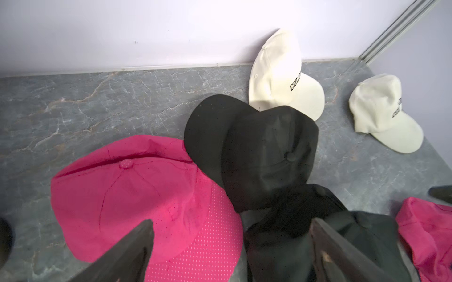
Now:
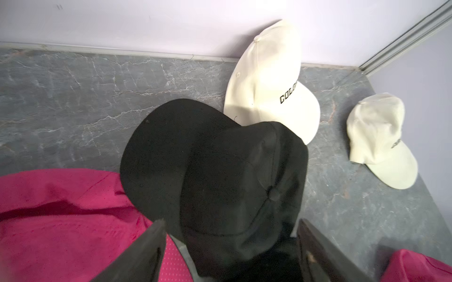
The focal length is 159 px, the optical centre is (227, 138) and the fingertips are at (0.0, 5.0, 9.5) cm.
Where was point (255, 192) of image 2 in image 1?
[275, 147]
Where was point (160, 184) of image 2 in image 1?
[209, 145]
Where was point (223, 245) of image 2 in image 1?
[250, 176]
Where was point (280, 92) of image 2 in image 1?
[289, 81]
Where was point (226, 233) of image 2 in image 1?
[253, 165]
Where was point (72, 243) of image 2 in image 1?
[166, 170]
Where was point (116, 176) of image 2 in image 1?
[181, 141]
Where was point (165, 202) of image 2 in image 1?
[212, 158]
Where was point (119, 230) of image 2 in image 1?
[189, 168]
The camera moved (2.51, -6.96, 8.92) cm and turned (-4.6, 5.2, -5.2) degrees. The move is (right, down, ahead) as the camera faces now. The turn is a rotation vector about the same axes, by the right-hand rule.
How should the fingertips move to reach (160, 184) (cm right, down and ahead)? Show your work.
In image 1: (209, 145)
Lens distortion: small
Corrected for the turn = (209, 145) rotated by (4.6, -5.2, 5.2) degrees = (194, 130)
Shift in y = 130 − 184 = -54 px
Pixels from centre = 130 − 138 = -8 px
Depth = (focal length × move down − pixels from centre × move ahead) / shift = (159 × (-6.96) − (-8) × 8.92) / (-54) = (-1106.64 − (-71.36)) / (-54) = -1035.28 / (-54) = 19.2 cm
Right of the camera ≈ -8.2 cm
Down from the camera ≈ 5.2 cm
From the fingertips = (right, down, depth) − fingertips = (-8.2, 5.2, 19.2) − (0.0, 5.0, 9.5) = (-8.2, 0.2, 9.7) cm
Between the fingers? no
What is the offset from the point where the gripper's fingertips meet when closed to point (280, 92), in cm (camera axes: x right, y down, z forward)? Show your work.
In image 1: (289, 81)
Lens distortion: small, but non-square pixels can throw off triangulation
Estimated depth ≈ 27.9 cm
Right of the camera ≈ 9.2 cm
Down from the camera ≈ -7.7 cm
From the fingertips = (right, down, depth) − fingertips = (9.2, -7.7, 27.9) − (0.0, 5.0, 9.5) = (9.2, -12.7, 18.4) cm
Between the fingers? no
